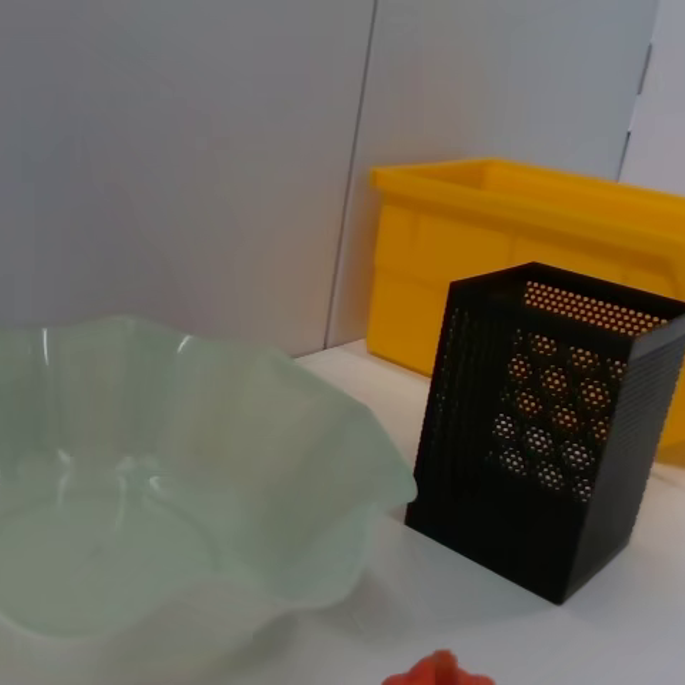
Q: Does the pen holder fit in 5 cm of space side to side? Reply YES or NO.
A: NO
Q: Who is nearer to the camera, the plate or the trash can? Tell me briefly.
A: the plate
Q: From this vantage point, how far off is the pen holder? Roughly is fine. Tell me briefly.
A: It's 32 cm away.
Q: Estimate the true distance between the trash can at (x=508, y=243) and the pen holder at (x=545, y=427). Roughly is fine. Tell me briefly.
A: About 18 cm apart.
